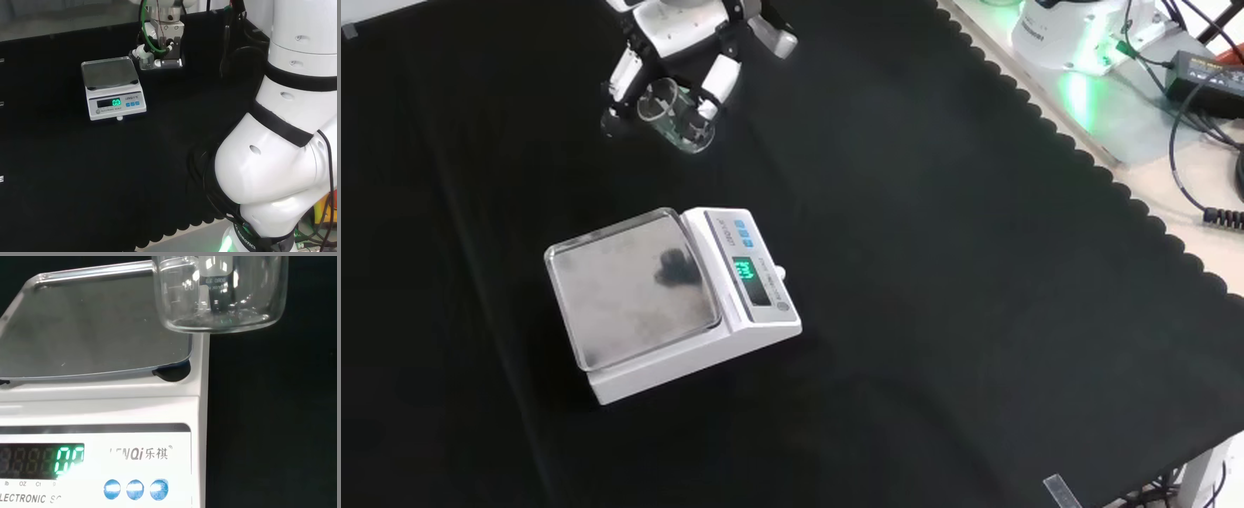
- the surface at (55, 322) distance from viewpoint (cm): 31
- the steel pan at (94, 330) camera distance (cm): 29
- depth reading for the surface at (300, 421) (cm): 27
